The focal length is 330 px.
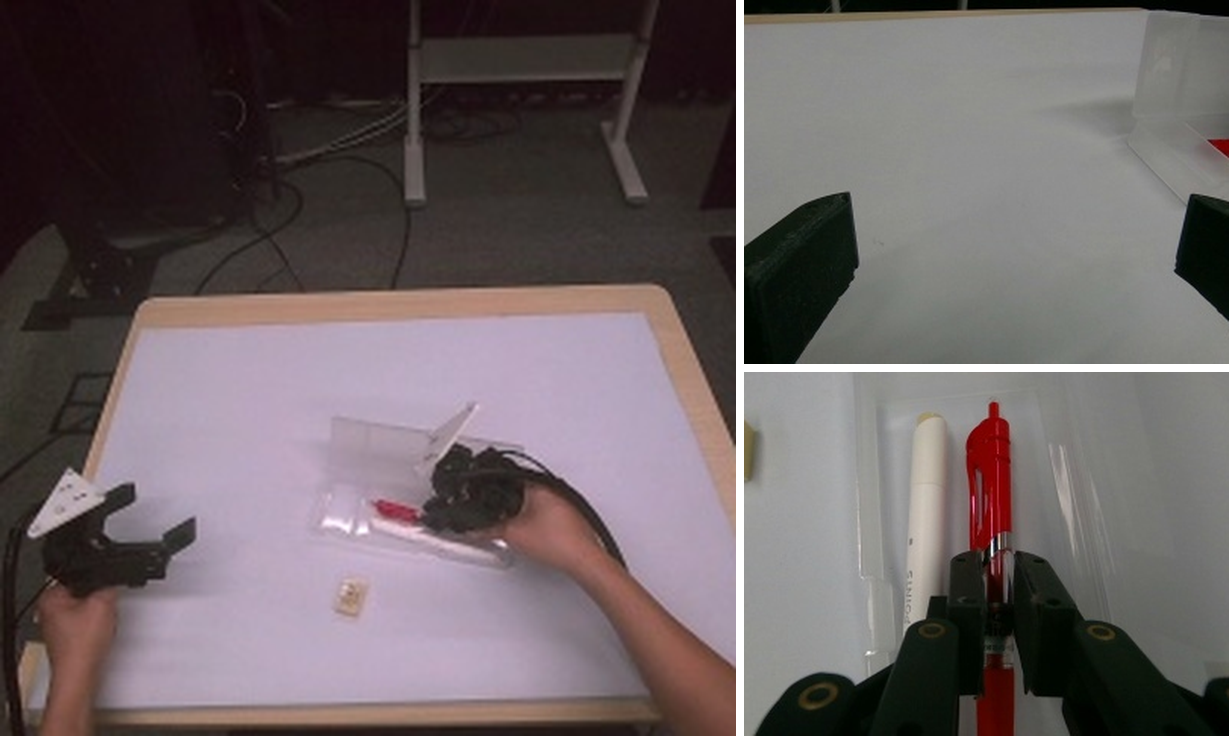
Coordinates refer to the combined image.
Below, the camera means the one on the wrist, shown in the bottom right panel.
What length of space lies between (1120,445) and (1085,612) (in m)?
0.067

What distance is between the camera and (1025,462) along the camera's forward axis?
0.422ft

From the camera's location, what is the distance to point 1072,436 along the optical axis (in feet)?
0.433

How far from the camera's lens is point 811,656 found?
10.9 centimetres

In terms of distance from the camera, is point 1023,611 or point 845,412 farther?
point 845,412

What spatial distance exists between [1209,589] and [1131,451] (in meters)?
0.058

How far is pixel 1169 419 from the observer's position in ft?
0.446

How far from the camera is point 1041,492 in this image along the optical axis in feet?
0.414

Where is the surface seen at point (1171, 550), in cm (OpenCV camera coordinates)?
(6.7, -0.1, 12.4)

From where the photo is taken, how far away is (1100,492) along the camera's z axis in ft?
0.418

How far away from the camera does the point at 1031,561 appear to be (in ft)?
0.288

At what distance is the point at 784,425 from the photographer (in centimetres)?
12.6

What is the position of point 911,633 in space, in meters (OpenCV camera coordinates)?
(-0.015, 0.016, 0.065)

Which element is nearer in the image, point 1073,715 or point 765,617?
point 1073,715

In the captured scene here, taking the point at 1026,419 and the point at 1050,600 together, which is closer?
the point at 1050,600

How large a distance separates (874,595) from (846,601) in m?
0.010
